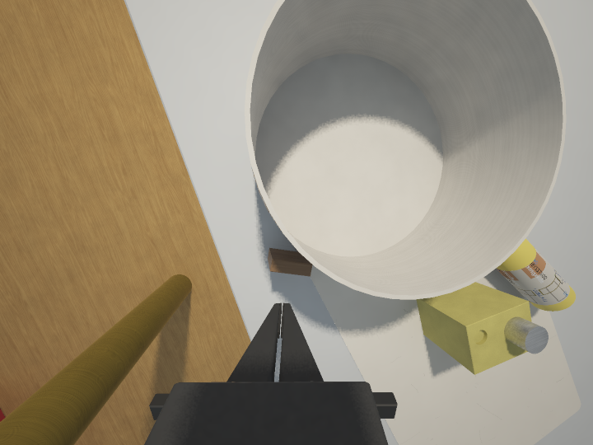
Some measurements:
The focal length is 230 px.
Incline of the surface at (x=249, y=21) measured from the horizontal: 0 degrees
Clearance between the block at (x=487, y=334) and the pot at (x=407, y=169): 8.1cm
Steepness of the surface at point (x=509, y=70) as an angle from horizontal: 89 degrees
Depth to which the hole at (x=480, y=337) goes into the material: 0.4cm
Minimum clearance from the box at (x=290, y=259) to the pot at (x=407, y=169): 0.7cm
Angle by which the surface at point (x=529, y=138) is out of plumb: 1 degree
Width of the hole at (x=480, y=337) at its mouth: 1.7cm
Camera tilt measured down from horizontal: 79 degrees
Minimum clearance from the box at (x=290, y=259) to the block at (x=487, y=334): 17.2cm
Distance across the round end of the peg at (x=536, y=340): 2.9cm
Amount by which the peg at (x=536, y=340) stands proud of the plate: 2.0cm
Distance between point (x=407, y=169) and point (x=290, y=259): 18.8cm
